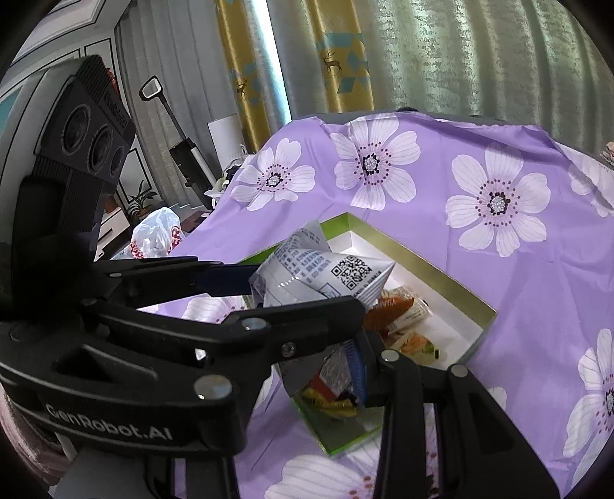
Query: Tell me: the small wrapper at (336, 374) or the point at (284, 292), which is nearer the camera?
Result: The point at (284, 292)
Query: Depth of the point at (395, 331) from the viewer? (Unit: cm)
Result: 22.6 centimetres
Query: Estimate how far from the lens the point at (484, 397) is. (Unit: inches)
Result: 1.8 inches
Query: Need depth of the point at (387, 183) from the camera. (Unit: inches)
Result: 19.5 inches
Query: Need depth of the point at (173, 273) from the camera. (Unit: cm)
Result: 10.7 centimetres
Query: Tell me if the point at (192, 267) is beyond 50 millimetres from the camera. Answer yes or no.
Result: Yes
